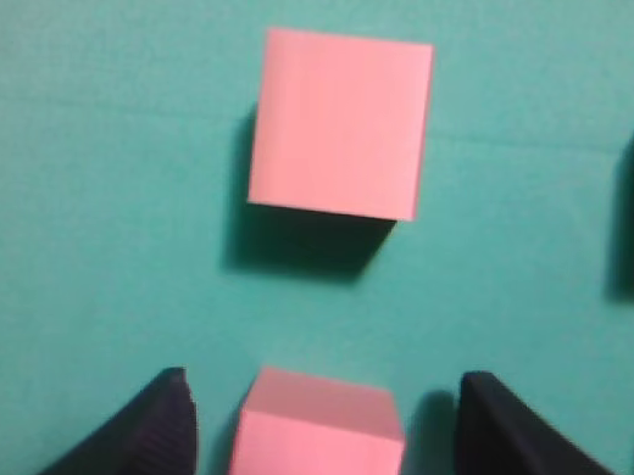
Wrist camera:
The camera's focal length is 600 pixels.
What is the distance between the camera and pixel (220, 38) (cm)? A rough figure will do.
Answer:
14cm
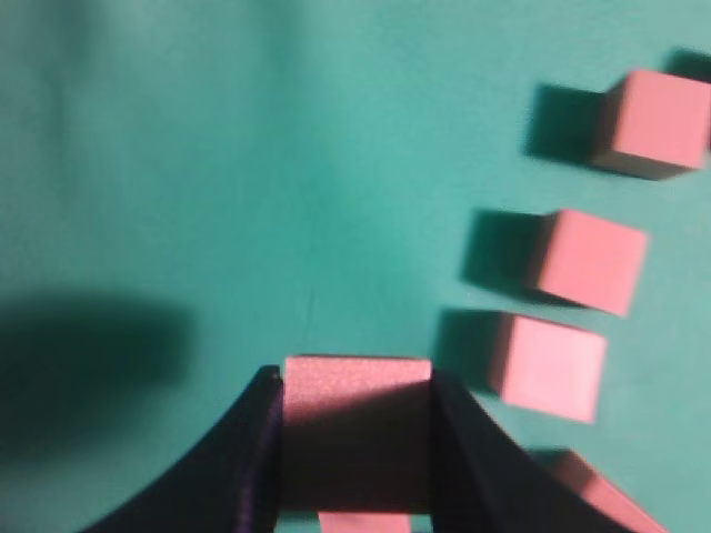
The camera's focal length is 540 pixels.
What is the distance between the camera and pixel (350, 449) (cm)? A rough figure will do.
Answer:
12cm
